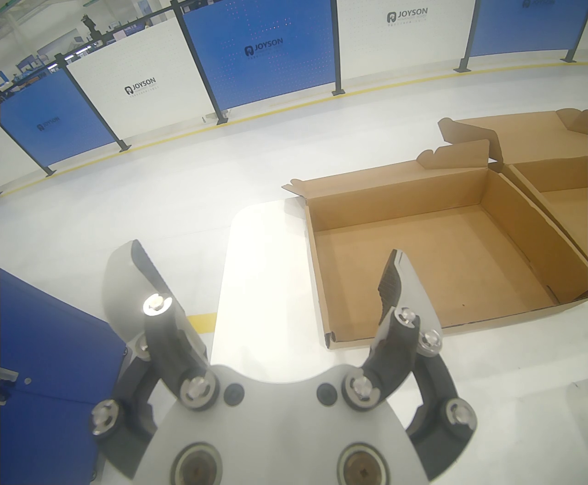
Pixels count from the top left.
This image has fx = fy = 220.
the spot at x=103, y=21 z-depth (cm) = 228
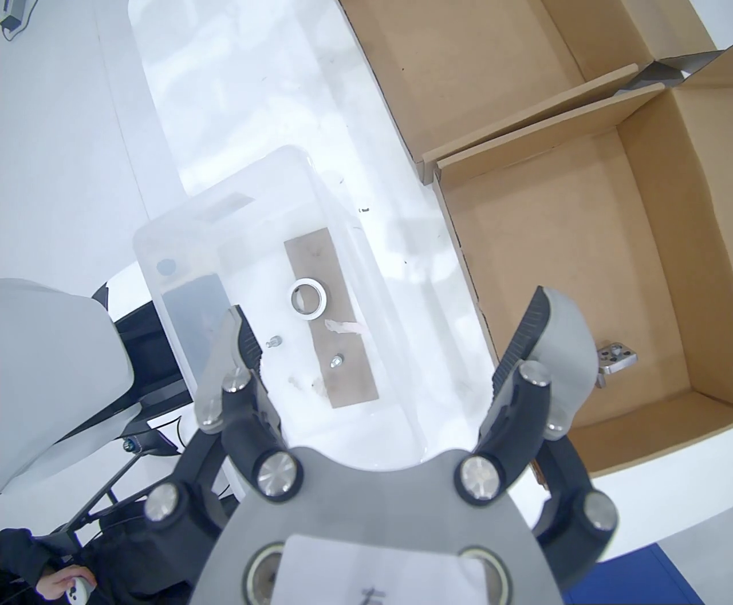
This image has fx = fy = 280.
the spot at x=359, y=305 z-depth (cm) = 33
